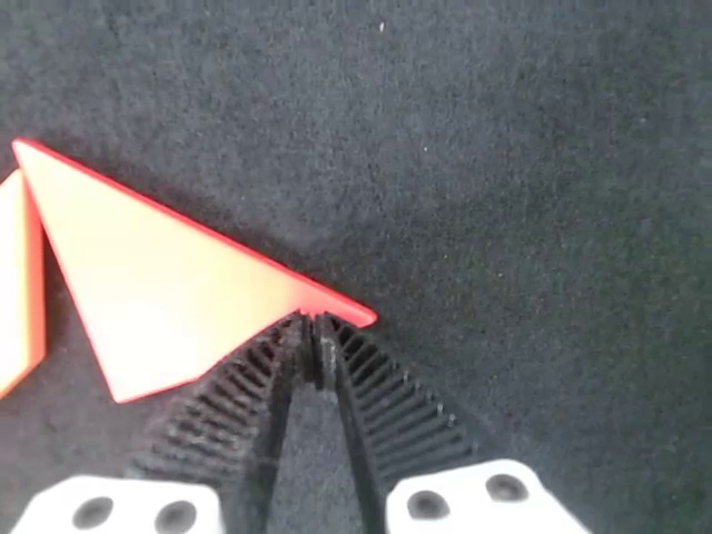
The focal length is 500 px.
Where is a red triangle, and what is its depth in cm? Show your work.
Location: (156, 289)
Endpoints: (112, 395), (197, 224)
Size in the image = sqrt((197 - 112)**2 + (395 - 224)**2) = 191 px
Actual size ~ 4.8 cm
Distance from the camera = focal length * actual size / size in the image = 500 * 4.8 / 191 = 12.6 cm
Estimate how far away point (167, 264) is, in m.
0.120
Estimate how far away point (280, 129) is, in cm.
12.7
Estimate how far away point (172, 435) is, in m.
0.086
